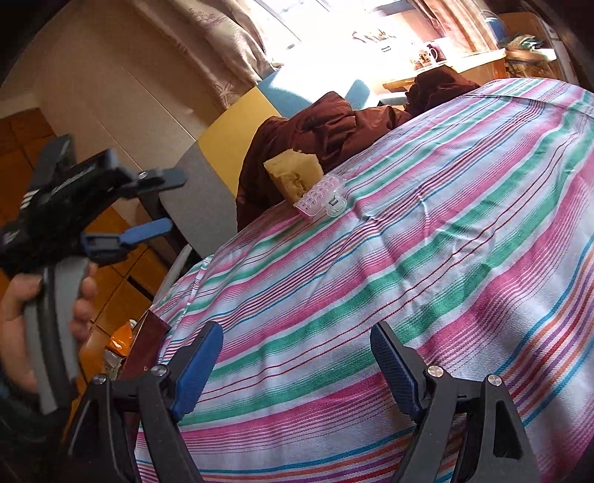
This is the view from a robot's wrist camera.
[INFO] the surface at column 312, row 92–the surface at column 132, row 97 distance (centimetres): 111
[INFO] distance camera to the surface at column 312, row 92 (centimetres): 74
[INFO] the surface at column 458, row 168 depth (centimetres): 17
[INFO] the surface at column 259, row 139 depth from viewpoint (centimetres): 44
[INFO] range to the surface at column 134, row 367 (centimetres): 23
